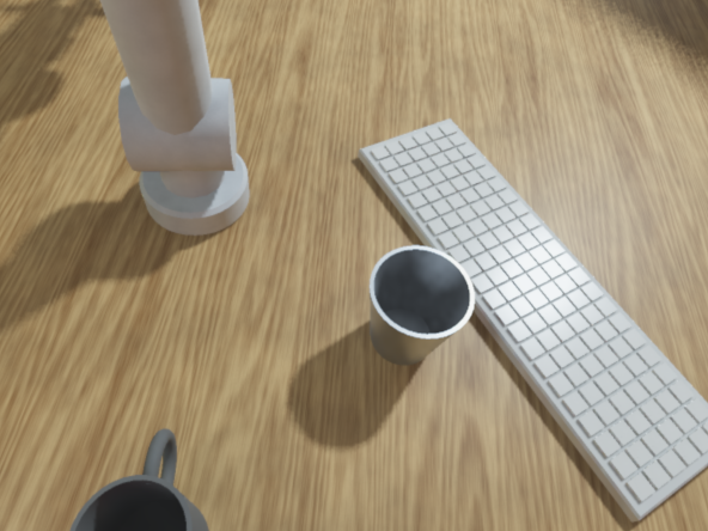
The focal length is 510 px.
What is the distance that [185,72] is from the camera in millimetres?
369

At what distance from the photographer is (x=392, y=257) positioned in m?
0.420

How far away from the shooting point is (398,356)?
0.436 meters

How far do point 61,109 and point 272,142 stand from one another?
9.56 inches

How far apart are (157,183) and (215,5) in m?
0.365

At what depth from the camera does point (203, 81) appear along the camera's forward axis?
0.393 meters

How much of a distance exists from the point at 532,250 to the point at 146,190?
0.387 metres

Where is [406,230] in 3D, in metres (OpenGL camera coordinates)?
(0.055, 0.037, -0.541)

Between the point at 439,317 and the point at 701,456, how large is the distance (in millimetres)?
243

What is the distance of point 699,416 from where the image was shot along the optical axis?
0.445 metres

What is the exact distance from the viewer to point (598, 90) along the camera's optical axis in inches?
27.91

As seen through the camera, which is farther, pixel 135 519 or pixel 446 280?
pixel 446 280

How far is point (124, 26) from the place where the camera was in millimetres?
327

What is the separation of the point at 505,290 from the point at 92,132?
476mm

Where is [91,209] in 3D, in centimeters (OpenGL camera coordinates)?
(-26.4, 5.6, -51.1)

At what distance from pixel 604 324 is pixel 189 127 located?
1.355 feet

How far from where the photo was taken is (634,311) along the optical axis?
517mm

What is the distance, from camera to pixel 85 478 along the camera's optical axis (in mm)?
380

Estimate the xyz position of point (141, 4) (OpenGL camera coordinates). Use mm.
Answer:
(-129, 159, -311)
